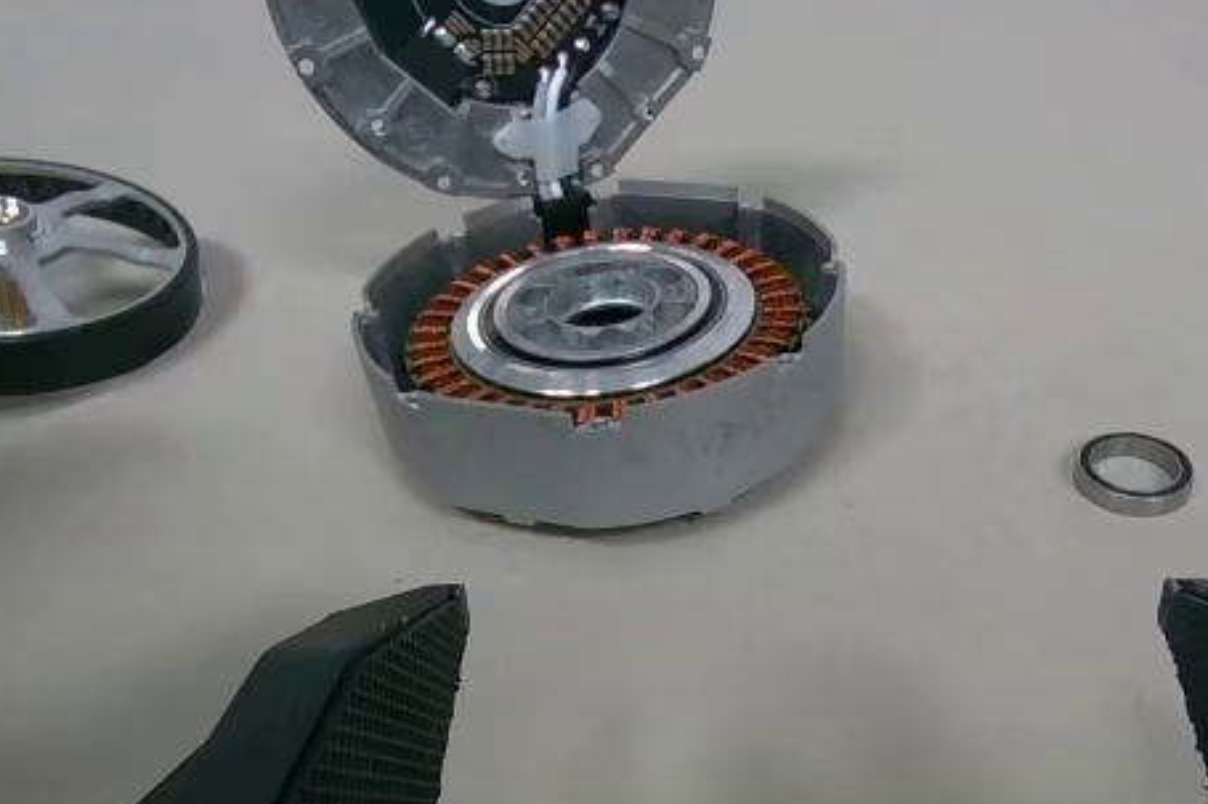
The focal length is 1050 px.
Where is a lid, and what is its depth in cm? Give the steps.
Pixel: (489, 25)
Edge pixels: (280, 33), (707, 33)
Size in the image = 707 - 280 = 427 px
Physical size ≈ 8.8 cm
Distance from the camera = focal length * physical size / size in the image = 1050 * 8.8 / 427 = 21.6 cm
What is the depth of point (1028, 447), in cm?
19.9
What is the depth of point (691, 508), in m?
0.184
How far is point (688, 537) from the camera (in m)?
0.188
